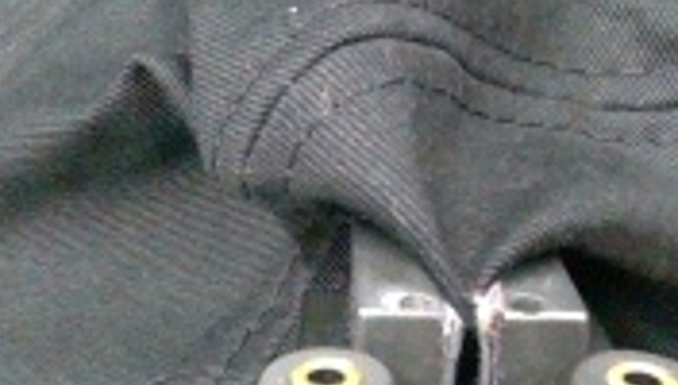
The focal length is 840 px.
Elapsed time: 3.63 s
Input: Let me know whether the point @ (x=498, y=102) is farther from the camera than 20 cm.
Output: Nope
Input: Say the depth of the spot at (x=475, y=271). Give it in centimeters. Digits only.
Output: 8.3
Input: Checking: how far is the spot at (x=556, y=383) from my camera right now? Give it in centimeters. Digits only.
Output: 7.9
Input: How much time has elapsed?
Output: 3.63 s have elapsed.
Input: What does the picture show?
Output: A gripper's metal jaws are pinching a fold of dark, stitched fabric.
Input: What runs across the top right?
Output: Curved lines of stitching
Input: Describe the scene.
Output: Dark, finely ribbed fabric with stitched seams fills most of the view. At the bottom, two grey metal jaws pinch a fold of it, pulling the cloth to a point. Two round parts with yellowish rings sit at the bottom edge.
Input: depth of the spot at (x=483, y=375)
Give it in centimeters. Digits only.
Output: 8.1
